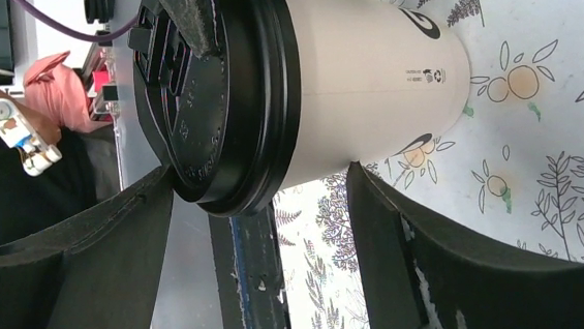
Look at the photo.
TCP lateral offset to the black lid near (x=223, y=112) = left 0.4 in
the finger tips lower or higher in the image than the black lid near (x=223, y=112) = lower
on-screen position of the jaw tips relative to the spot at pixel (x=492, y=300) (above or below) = above
